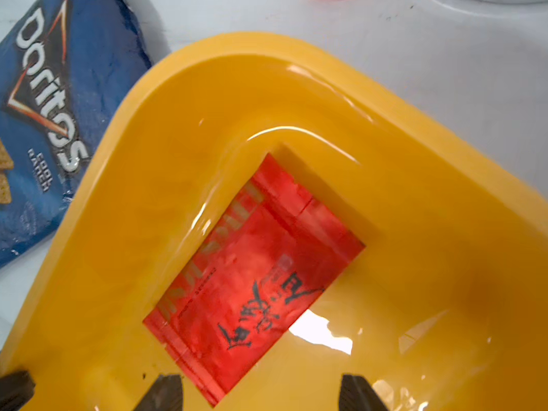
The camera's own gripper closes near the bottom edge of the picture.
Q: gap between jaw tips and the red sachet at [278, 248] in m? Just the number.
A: 0.060
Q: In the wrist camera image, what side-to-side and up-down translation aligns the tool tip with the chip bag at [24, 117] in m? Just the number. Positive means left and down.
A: [+0.181, -0.022]
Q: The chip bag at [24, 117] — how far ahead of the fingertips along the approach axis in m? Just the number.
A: 0.193
